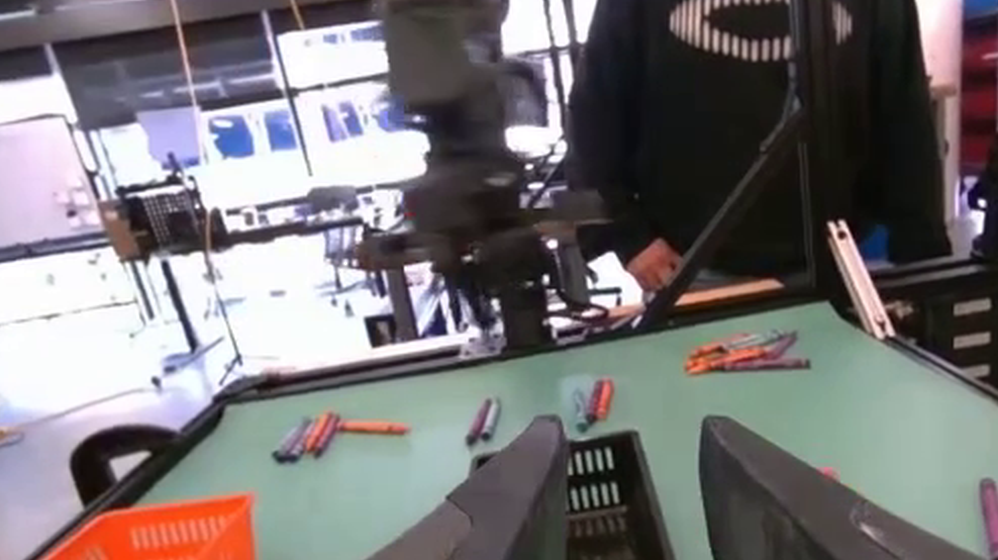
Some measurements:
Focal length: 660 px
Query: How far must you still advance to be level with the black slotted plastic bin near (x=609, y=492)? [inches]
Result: 11.5
